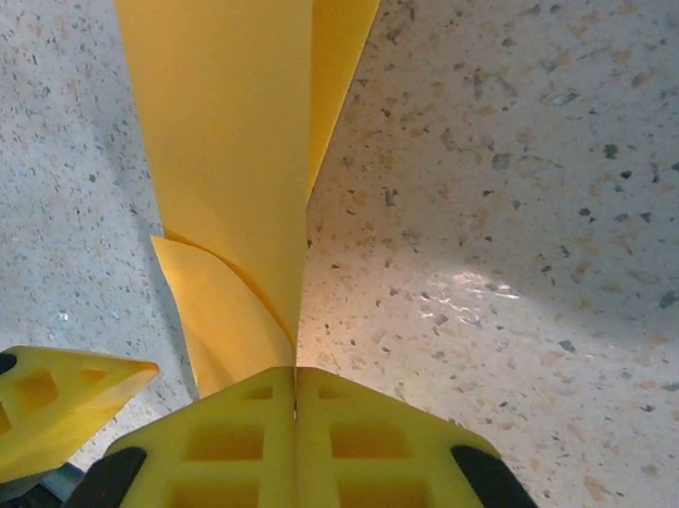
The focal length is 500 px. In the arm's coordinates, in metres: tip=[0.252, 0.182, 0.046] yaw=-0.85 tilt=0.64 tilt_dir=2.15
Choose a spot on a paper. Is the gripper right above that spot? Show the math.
Paper: at (246, 0)
Spot straight below the gripper: (389, 303)
Gap right in the picture ≈ -0.036 m
Gap up in the picture ≈ 0.070 m
Picture right, in the arm's axes = (cos(yaw), sin(yaw)) = (cos(-0.85), sin(-0.85)) = (0.660, -0.751)
Picture up, in the arm's axes = (-sin(yaw), cos(yaw)) = (0.751, 0.660)
Move = gap right × picture right + gap up × picture up = -0.036 × (0.660, -0.751) + 0.070 × (0.751, 0.660) = (0.029, 0.073) m
New position = tip + move = (0.252, 0.182) + (0.029, 0.073) = (0.281, 0.255) m
Length of the move = √(0.029² + 0.073²) = 0.079 m
Lined up (within 0.02 m)? 0.079 ≥ 0.02, so no
